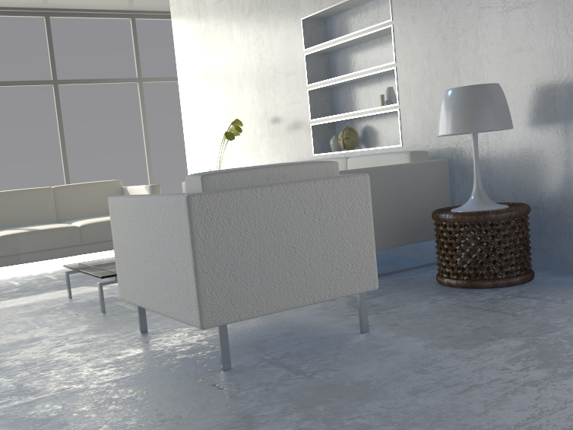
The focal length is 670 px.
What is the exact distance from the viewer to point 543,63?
3.32 metres

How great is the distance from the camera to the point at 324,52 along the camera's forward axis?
4910mm

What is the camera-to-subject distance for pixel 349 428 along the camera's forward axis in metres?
1.66

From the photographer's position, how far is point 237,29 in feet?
18.6

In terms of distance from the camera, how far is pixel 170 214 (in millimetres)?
2240

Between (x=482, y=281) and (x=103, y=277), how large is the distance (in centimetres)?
181

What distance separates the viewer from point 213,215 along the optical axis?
2.16 m

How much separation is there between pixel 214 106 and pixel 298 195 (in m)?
4.00

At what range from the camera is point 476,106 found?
312 cm

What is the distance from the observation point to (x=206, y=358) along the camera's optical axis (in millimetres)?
2384

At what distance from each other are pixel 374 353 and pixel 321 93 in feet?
9.96

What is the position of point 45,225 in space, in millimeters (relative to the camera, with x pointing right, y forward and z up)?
(-1735, 4772, -76)

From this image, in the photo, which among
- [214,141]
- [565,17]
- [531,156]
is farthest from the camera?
[214,141]

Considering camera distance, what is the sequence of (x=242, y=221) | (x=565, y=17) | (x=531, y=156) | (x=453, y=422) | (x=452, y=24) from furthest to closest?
(x=452, y=24) → (x=531, y=156) → (x=565, y=17) → (x=242, y=221) → (x=453, y=422)

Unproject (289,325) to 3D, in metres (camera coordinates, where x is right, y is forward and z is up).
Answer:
(0.01, 2.76, -0.45)

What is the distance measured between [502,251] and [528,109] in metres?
0.78

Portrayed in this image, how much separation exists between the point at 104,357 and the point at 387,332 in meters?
1.07

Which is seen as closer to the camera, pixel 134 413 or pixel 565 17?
pixel 134 413

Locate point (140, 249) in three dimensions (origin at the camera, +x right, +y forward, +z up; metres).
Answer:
(-0.55, 2.53, -0.13)

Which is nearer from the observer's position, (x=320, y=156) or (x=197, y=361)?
(x=197, y=361)

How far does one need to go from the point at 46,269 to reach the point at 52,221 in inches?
16.0

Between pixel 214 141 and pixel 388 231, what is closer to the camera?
pixel 388 231

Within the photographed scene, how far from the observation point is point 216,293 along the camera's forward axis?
7.13 feet
